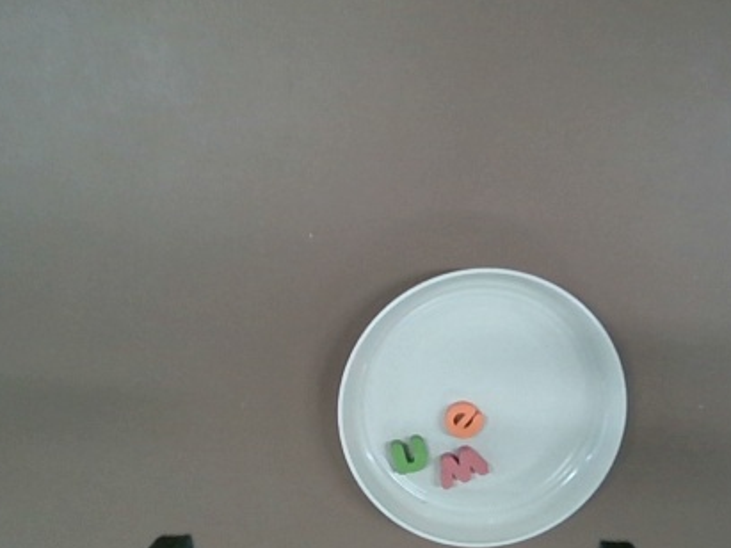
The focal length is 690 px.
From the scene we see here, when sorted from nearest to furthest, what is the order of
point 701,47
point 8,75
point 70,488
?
point 701,47
point 8,75
point 70,488

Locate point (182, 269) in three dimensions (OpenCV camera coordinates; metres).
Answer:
(-0.123, -0.002, 0.485)

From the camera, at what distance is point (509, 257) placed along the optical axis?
1.544 ft

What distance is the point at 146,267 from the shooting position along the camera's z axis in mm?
486

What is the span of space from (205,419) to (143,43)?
254mm

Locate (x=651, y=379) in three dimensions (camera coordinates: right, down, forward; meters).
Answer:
(0.207, 0.076, 0.475)

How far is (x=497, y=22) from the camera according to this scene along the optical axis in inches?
17.85

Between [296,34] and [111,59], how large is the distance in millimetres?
120

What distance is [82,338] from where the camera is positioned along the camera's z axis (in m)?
0.495

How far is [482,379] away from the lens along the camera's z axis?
477 millimetres

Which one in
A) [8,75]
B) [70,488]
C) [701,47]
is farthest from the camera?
[70,488]

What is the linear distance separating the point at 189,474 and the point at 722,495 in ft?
1.293

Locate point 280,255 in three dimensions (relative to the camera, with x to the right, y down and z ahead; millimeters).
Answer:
(-57, -12, 480)

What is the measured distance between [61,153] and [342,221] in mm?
189

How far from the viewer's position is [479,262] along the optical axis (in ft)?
1.550

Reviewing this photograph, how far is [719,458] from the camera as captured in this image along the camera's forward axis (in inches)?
18.84

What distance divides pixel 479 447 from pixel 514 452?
0.026 meters

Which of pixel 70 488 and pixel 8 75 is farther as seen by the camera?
pixel 70 488

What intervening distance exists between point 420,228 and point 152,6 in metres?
0.223

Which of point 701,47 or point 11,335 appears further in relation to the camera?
point 11,335

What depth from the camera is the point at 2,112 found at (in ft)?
1.574

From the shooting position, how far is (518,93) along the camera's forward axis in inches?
18.02
